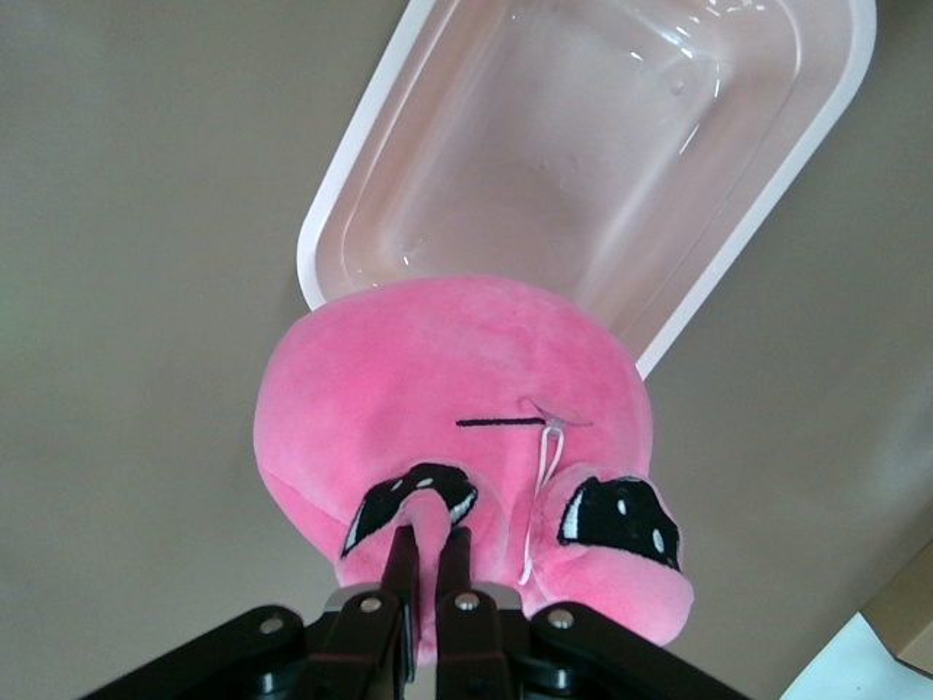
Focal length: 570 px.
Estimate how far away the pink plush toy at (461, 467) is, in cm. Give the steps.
Physical size ≈ 14.2 cm
Edge pixels: (265, 482), (649, 453)
Size in pixels = √((649 - 265)² + (482 - 453)²) = 385 px
Depth = focal length · physical size / size in pixels = 570 · 14.2 / 385 = 21.0 cm
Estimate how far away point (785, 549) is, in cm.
56.3
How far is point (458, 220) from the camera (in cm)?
47.0
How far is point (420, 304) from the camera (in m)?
0.222
